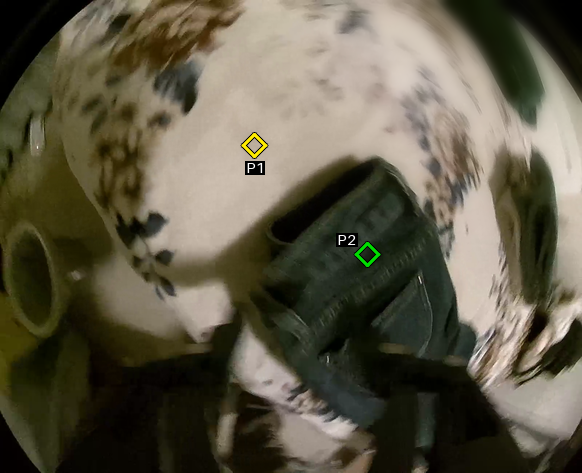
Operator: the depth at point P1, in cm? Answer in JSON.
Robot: {"answer_cm": 15.9}
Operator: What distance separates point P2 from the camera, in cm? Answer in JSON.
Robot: {"answer_cm": 17.7}
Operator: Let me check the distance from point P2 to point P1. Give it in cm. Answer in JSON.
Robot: {"answer_cm": 12.5}
